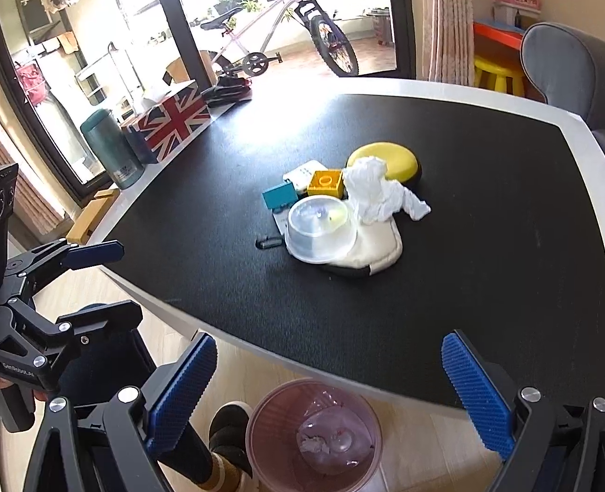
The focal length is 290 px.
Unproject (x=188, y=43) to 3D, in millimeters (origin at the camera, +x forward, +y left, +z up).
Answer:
(1039, 563, 962)

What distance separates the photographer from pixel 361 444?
18.63 inches

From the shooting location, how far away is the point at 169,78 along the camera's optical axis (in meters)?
1.373

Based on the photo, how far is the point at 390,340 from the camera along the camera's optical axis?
0.624 ft

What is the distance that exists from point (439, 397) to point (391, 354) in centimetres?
4.7

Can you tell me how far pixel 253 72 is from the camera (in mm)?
1428

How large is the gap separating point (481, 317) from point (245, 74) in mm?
1706

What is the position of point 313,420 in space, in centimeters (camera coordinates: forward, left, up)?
(53.3, -1.6, -37.2)

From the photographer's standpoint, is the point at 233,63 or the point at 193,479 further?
the point at 233,63

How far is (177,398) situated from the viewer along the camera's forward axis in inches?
3.02

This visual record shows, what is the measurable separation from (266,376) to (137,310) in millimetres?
573

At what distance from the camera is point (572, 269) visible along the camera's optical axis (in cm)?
17.1

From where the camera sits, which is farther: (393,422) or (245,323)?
(393,422)

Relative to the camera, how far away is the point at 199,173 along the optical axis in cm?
40.7

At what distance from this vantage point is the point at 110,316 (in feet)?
0.431

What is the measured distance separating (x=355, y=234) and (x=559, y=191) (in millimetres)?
253

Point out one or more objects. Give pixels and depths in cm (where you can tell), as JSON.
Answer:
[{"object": "black table", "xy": [491, 258], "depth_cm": 20.6}, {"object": "green flask", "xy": [111, 148], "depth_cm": 40.7}, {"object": "white pouch", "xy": [377, 248], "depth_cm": 22.2}, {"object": "pink trash bin", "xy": [314, 440], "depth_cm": 49.7}, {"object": "clear plastic lid", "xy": [322, 230]}, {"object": "crumpled white tissue", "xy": [377, 192], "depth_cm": 23.2}]
